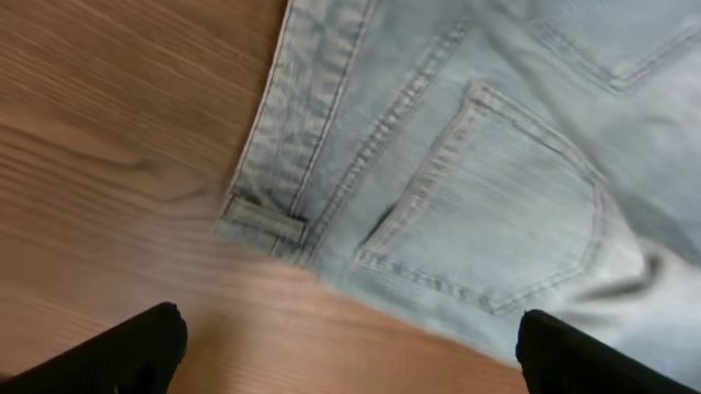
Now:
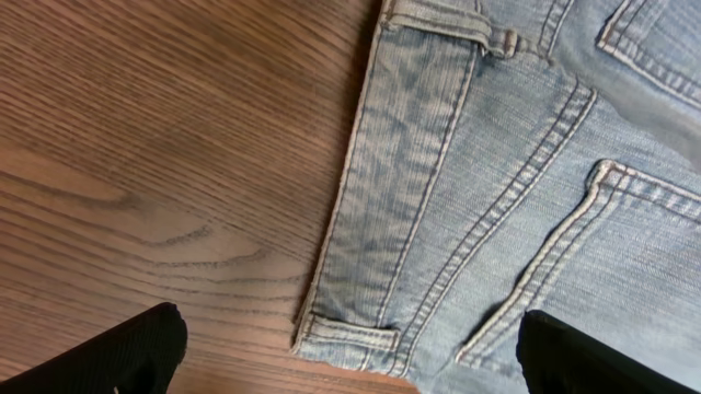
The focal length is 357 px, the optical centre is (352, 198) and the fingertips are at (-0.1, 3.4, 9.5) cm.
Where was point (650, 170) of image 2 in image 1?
[508, 92]
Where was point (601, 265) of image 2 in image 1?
[471, 173]
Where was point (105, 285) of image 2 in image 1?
[129, 236]
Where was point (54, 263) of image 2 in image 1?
[85, 216]
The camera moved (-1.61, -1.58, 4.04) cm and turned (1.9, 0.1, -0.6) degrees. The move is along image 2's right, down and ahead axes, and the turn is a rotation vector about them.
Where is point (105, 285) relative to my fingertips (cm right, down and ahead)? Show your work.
In image 1: (129, 236)
Lens distortion: small
Without the rotation = (129, 236) rotated by (-1.9, -0.1, 0.6) degrees = (127, 246)
Shift in y = 246 - 285 = -39 px
Pixels from centre = 246 - 198 = 48 px
Depth = (focal length * move down - pixels from centre * move ahead) / shift = (357 * (-1.58) - 48 * 4.04) / (-39) = (-564.06 - 193.92) / (-39) = -757.98 / (-39) = 19.4 cm
Right of the camera ~ -13.6 cm
Down from the camera ~ 4.8 cm
From the fingertips = (right, down, depth) - fingertips = (-13.6, 4.8, 19.4) - (-0.1, 3.4, 9.5) = (-13.5, 1.4, 9.9) cm
Is that point where the fingertips would close? no
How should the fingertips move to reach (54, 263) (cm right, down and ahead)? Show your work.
In image 1: (85, 216)
Lens distortion: small
Without the rotation = (85, 216) rotated by (-1.9, -0.1, 0.6) degrees = (83, 225)
Shift in y = 225 - 263 = -38 px
Pixels from centre = 225 - 198 = 27 px
Depth = (focal length * move down - pixels from centre * move ahead) / shift = (357 * (-1.58) - 27 * 4.04) / (-38) = (-564.06 - 109.08) / (-38) = -673.14 / (-38) = 17.7 cm
Right of the camera ~ -15.0 cm
Down from the camera ~ 3.3 cm
From the fingertips = (right, down, depth) - fingertips = (-15.0, 3.3, 17.7) - (-0.1, 3.4, 9.5) = (-14.9, -0.1, 8.2) cm
Is that point where the fingertips would close? no
